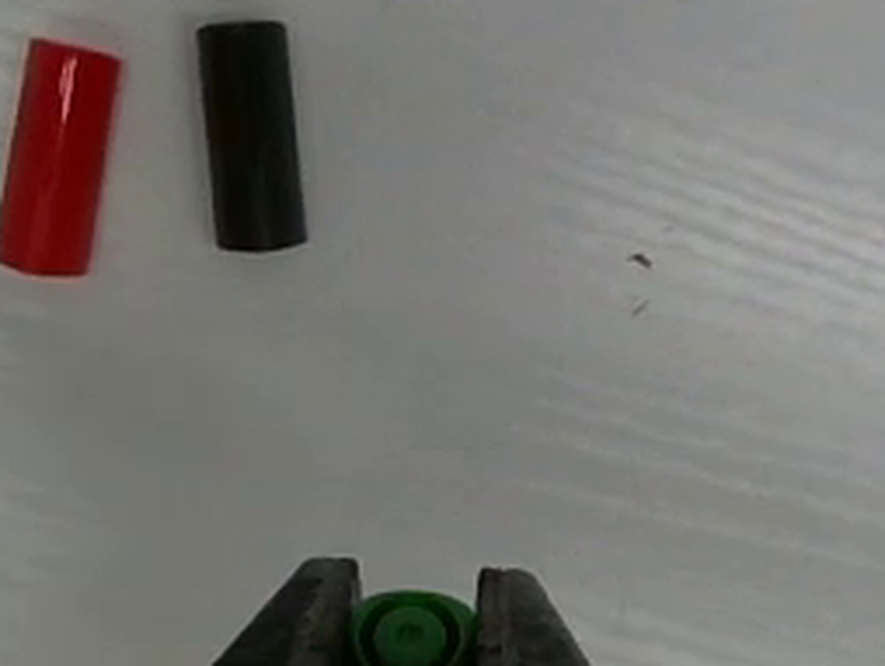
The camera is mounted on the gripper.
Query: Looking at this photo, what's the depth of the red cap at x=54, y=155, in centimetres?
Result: Approx. 18.0 cm
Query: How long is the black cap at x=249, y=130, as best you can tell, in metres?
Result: Approx. 0.030 m
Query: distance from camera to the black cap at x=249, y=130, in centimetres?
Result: Approx. 18.3 cm
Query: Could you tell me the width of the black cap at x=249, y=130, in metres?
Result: Approx. 0.012 m
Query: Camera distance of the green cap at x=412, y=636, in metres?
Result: Approx. 0.126 m
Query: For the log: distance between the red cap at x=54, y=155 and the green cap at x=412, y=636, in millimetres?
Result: Approx. 92 mm
